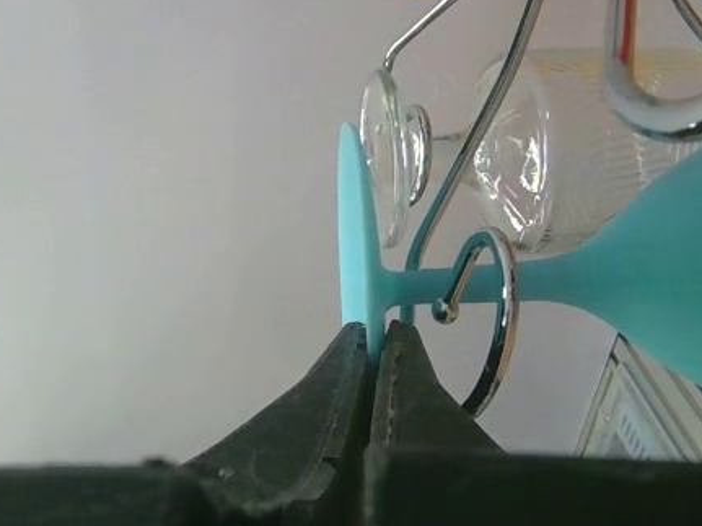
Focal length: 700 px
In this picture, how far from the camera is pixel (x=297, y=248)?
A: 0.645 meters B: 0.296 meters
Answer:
A: 0.645 meters
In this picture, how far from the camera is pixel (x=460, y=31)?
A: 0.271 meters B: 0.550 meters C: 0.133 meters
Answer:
B: 0.550 meters
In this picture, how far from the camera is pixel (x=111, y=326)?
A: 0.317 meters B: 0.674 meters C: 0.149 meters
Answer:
B: 0.674 meters
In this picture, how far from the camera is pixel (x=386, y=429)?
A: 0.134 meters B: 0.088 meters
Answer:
B: 0.088 meters
